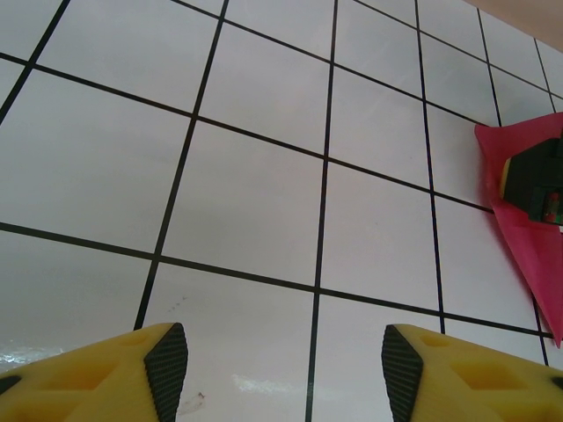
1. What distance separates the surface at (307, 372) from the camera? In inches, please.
7.9
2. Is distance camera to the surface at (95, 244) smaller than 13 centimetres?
no
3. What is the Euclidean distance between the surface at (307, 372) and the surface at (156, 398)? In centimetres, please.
14.2
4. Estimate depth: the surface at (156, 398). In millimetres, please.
75
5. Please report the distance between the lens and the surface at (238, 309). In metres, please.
0.199
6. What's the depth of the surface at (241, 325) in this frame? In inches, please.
7.7
